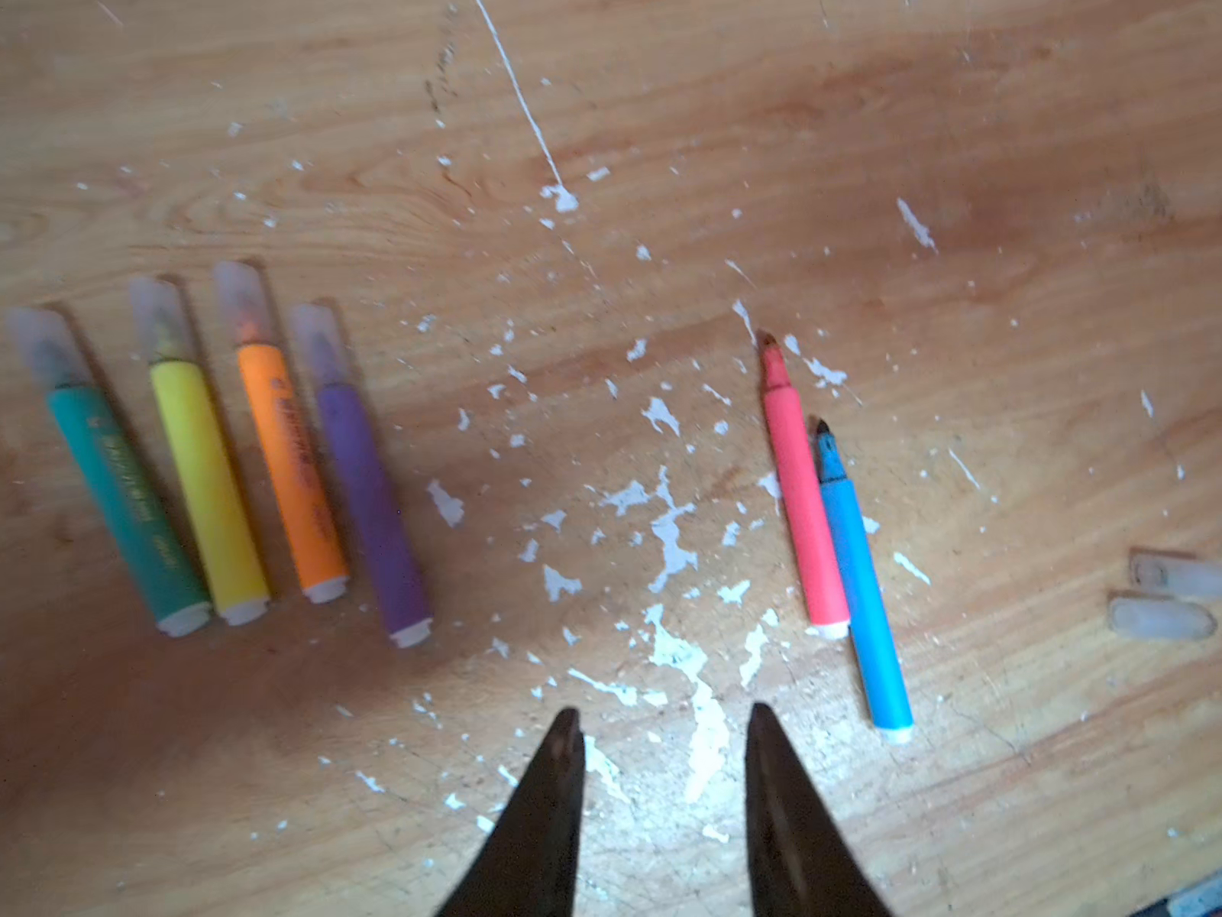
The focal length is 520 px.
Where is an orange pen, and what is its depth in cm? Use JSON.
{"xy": [313, 539], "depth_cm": 19.4}
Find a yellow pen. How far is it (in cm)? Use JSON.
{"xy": [180, 390], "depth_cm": 19.9}
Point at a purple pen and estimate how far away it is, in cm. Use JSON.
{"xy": [344, 415], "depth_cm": 20.4}
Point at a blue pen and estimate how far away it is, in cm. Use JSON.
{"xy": [888, 701], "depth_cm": 20.4}
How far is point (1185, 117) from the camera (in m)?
0.29
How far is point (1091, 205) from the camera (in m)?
0.27
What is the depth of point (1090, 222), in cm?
27.0
